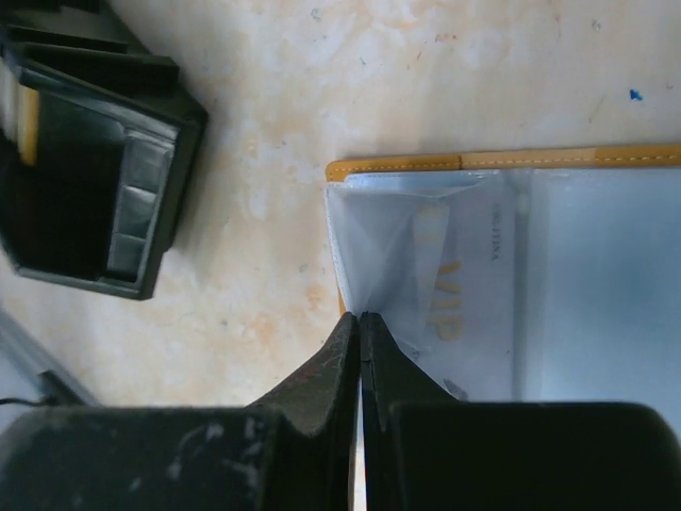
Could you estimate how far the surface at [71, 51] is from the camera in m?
0.206 metres.
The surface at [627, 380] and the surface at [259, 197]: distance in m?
0.174 metres.
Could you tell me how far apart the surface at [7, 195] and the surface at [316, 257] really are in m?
0.201 metres.
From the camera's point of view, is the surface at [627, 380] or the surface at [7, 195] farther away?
The surface at [7, 195].
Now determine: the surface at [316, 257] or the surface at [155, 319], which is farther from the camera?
The surface at [155, 319].
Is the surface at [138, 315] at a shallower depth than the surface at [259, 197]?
Nope.
